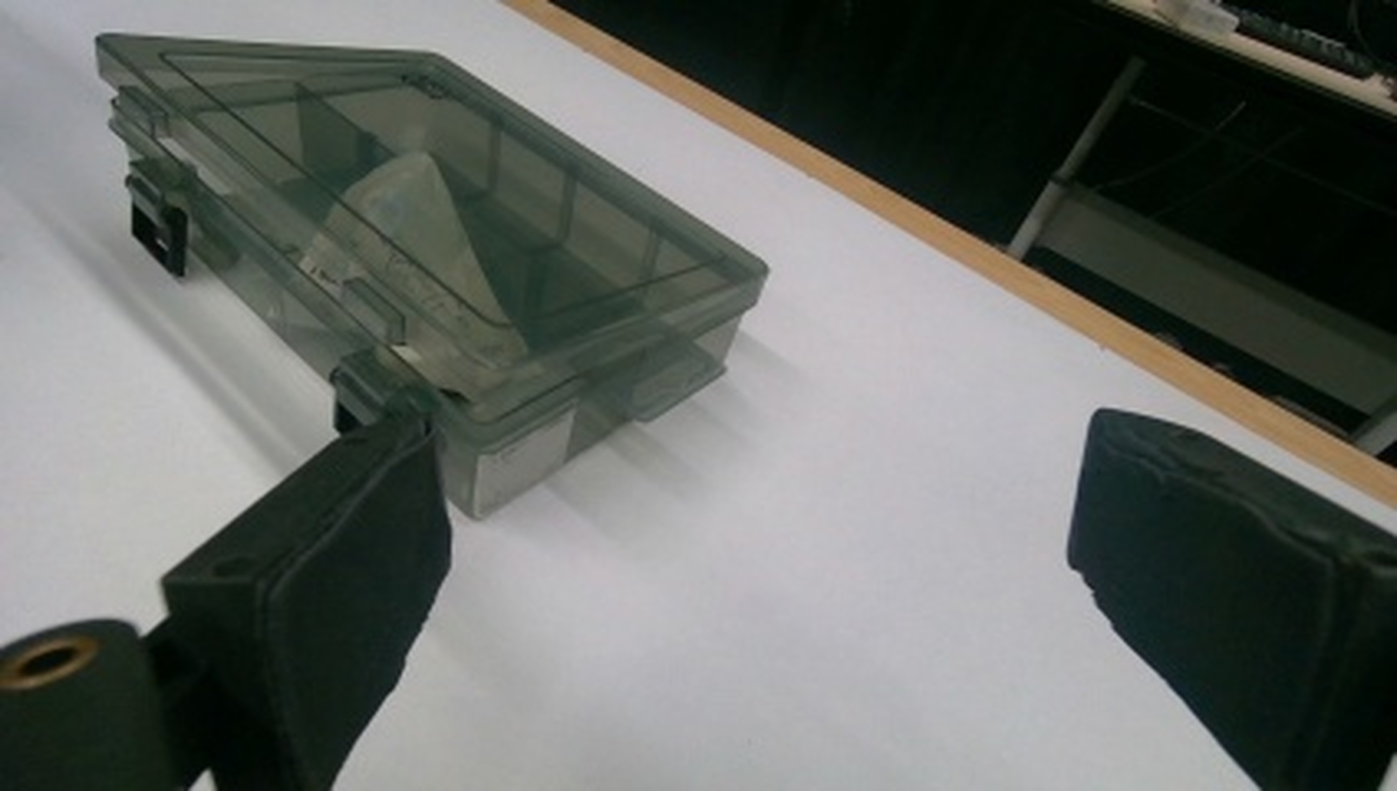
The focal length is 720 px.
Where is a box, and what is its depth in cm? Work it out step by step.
Position in the image: (462, 238)
Edge pixels: (100, 55), (657, 414)
Size in pixels = √((657 − 100)² + (414 − 55)²) = 663 px
Actual size ≈ 21.3 cm
Distance = focal length × actual size / size in pixels = 720 × 21.3 / 663 = 23.1 cm
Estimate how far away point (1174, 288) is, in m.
1.496
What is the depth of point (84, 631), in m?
0.057
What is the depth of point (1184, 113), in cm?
144.1
